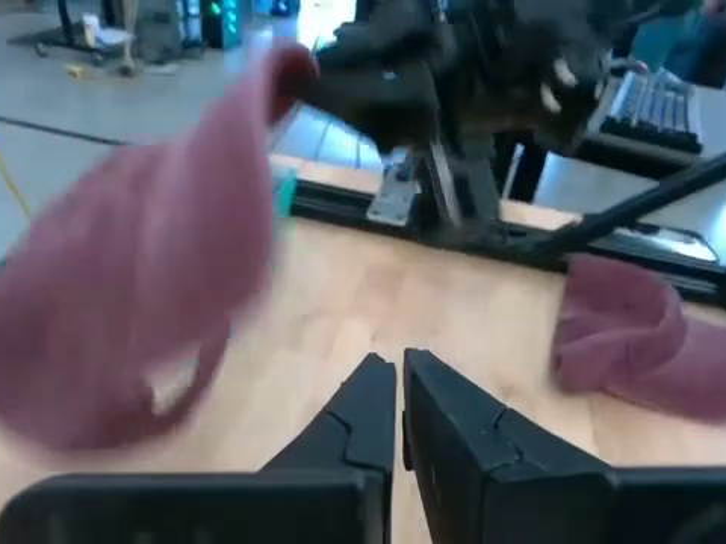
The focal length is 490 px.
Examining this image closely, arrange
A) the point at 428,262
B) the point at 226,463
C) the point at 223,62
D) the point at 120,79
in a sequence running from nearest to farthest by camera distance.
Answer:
the point at 226,463 < the point at 428,262 < the point at 120,79 < the point at 223,62

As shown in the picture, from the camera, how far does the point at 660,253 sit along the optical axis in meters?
0.621

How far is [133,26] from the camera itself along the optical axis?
4027 millimetres

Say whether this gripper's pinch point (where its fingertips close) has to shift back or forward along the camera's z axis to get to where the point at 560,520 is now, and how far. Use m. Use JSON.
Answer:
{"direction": "back", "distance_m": 0.066}

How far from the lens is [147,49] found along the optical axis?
4.010 metres

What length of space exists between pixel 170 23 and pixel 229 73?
2.542 feet

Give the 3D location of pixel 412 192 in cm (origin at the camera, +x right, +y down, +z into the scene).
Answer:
(6.7, -10.8, 67.4)

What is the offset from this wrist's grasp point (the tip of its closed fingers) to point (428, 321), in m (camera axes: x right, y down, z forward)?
(0.059, 0.030, 0.391)

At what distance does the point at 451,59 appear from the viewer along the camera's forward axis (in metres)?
0.241

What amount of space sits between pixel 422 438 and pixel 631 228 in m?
0.710

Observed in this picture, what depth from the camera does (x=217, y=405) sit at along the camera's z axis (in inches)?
15.19

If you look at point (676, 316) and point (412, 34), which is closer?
point (412, 34)

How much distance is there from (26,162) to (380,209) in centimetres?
257.5

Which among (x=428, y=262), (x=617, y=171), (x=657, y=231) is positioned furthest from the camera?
(x=617, y=171)

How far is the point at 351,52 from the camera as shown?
0.236 metres

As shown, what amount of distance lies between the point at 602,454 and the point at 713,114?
2.914ft

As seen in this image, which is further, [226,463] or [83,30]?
[83,30]

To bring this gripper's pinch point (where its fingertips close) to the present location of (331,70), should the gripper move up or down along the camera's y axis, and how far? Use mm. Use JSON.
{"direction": "up", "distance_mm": 117}

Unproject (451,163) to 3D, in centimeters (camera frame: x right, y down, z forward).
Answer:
(4.4, -5.4, 24.8)

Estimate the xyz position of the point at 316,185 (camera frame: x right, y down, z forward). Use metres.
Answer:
(-0.064, -0.120, 0.676)

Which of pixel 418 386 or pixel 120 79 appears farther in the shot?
pixel 120 79

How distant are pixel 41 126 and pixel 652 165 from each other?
318.9cm

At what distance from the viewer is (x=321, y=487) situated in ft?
0.114

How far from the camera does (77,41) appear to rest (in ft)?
13.021

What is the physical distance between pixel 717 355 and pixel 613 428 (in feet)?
0.412

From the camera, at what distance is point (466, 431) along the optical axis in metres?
0.068

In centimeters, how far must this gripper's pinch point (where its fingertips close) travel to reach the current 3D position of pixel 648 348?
40.3
